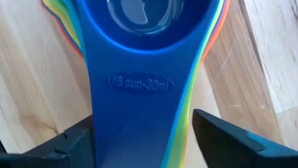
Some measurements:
- How much higher or lower than the tool line is the blue cup at (144, 21), as seen by the wrist camera?
Options: 55 mm up | 55 mm down
- 55 mm up
- how far left or right do the fingers have to go to be in line with the stacked handles at (139, 123)
- 8 mm left
